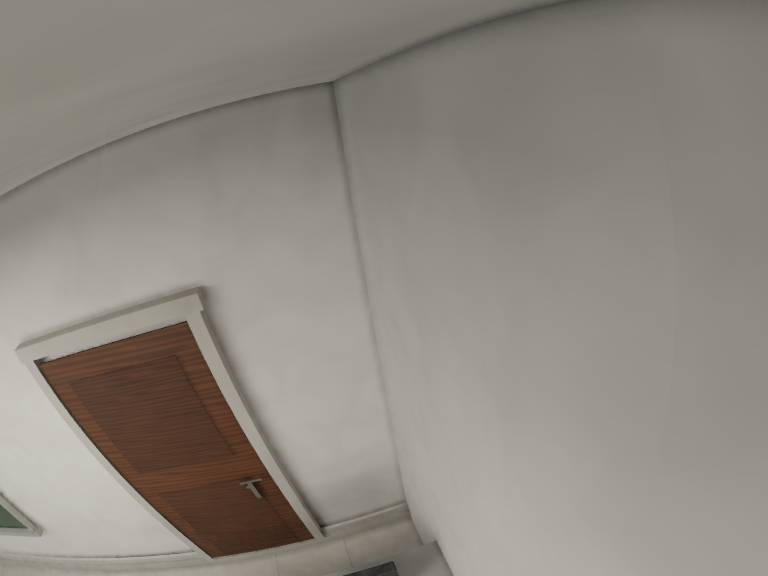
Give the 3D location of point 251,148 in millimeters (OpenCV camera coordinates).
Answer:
(-498, -525, 1273)

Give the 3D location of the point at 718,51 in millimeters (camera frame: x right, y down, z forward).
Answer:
(218, -154, 136)

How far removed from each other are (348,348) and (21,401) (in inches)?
77.64

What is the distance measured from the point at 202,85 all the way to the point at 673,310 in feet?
2.412

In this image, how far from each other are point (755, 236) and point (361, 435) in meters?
2.216

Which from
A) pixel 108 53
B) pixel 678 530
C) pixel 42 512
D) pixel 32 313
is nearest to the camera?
pixel 108 53

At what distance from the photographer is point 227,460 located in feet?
6.014

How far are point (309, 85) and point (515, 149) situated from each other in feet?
3.627

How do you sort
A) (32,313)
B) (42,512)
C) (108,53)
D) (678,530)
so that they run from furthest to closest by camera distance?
(42,512)
(32,313)
(678,530)
(108,53)

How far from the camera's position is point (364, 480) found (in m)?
2.366

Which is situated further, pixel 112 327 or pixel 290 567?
pixel 290 567

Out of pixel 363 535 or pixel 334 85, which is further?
pixel 363 535

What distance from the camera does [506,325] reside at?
546mm

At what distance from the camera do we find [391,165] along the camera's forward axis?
0.878 metres

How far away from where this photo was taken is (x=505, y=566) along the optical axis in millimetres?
771

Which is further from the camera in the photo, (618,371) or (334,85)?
(334,85)

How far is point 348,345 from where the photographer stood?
1804 millimetres

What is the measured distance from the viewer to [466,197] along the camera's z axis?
563 millimetres

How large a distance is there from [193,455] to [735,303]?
2236 millimetres

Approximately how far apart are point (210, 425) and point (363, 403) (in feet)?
2.779

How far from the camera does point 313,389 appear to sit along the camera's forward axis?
6.108ft

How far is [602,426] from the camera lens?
1.190 ft

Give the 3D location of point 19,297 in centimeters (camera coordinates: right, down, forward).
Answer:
(-169.6, 4.4, 113.9)
